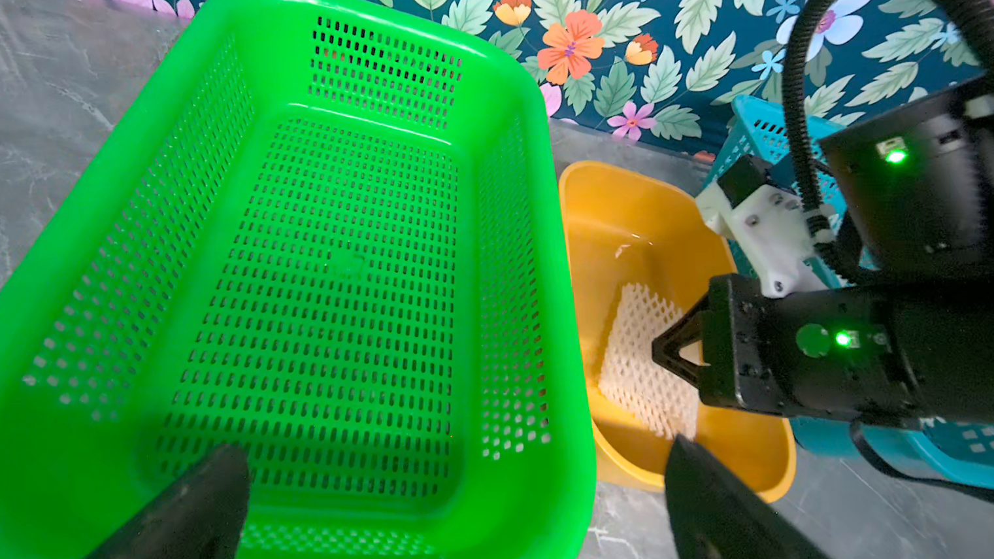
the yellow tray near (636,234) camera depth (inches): 17.6
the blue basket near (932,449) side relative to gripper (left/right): right
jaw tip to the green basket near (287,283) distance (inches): 9.8
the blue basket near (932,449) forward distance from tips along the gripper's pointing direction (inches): 4.7
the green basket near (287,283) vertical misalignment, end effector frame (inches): down: 3.6
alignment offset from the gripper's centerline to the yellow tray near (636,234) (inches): right: 6.9, down: 5.1
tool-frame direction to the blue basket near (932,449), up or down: down
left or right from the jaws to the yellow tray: right
